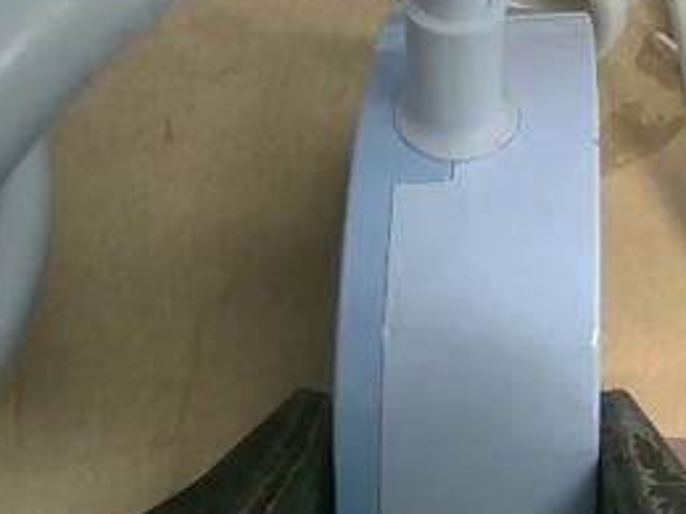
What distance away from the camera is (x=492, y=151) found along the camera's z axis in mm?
125

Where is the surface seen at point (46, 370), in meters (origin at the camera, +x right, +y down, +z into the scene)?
(-0.045, 0.018, 0.187)

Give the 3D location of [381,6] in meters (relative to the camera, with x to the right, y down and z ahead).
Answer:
(0.008, -0.048, 0.216)

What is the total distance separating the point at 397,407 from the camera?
0.387ft

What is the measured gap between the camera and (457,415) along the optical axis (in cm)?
11.7

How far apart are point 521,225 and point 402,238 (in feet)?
0.042

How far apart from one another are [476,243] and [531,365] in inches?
0.56

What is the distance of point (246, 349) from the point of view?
20.5 centimetres

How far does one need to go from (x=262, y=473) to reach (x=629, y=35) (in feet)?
0.567

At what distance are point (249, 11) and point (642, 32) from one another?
3.94 inches

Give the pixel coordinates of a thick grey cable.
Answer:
(56, 30)

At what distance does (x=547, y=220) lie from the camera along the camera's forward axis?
121 millimetres

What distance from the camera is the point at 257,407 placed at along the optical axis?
206 mm

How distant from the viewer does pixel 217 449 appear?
0.202 m

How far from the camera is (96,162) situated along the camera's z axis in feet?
0.622

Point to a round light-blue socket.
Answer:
[470, 346]
